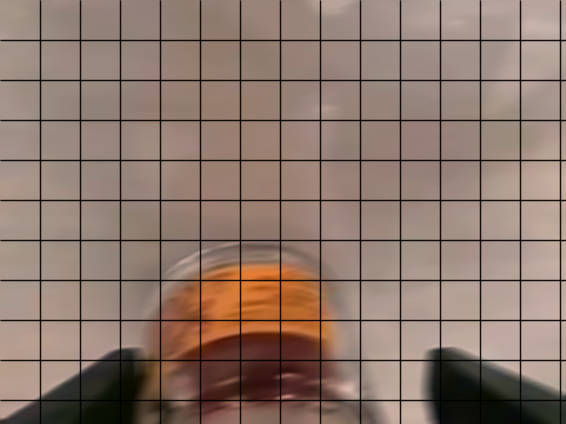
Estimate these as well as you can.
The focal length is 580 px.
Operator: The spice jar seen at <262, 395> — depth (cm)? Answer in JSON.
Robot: {"result_cm": 9}
